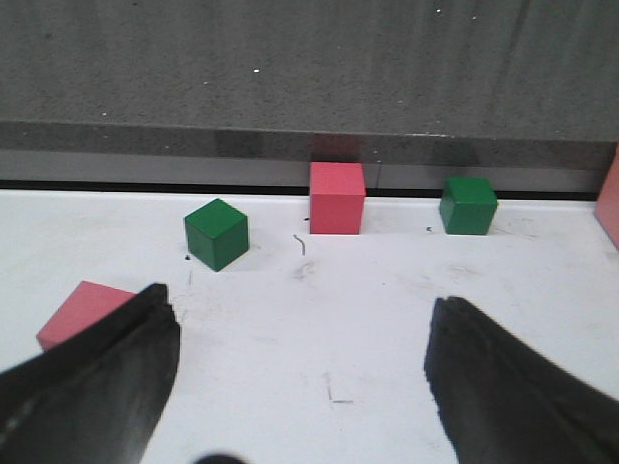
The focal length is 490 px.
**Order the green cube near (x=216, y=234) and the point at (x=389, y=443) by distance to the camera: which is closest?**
the point at (x=389, y=443)

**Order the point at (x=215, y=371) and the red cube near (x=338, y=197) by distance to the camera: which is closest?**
the point at (x=215, y=371)

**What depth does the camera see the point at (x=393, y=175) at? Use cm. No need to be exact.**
about 60 cm

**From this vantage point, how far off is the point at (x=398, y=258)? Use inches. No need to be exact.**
about 21 in

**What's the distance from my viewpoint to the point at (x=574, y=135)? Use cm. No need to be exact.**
about 57 cm

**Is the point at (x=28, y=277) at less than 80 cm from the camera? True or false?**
true

